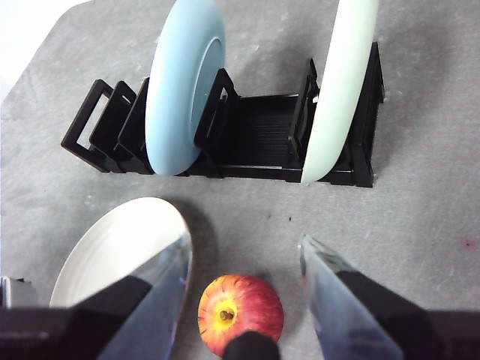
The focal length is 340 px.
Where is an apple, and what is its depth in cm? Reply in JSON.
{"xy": [238, 304], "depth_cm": 27.4}
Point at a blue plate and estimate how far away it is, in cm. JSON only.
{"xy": [189, 58], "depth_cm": 29.2}
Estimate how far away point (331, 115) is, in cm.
22.4
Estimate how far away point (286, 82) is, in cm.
46.0
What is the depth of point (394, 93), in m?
0.379
